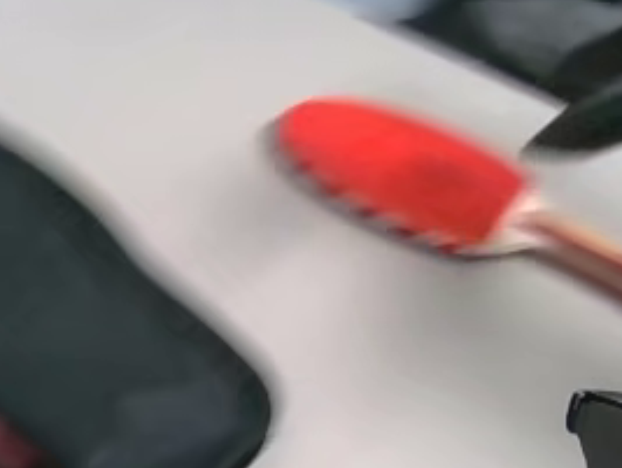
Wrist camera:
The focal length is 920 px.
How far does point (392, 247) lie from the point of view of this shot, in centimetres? 46.3 cm.
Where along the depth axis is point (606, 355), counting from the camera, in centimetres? 44.0 cm.
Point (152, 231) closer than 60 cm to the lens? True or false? True.
